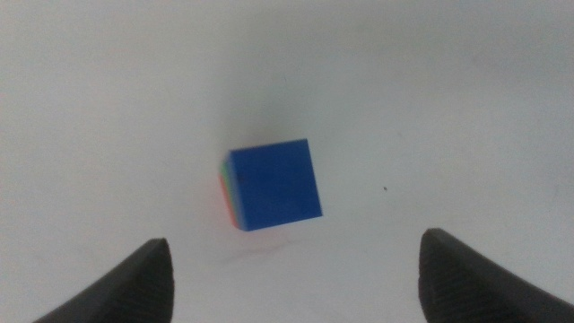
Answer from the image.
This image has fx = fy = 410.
<question>How far does the TCP still need to travel forward to reach the level of the blue cube?</question>
<answer>5 inches</answer>
<question>Left of the end effector or right of it, where's the blue cube?</question>
<answer>left</answer>
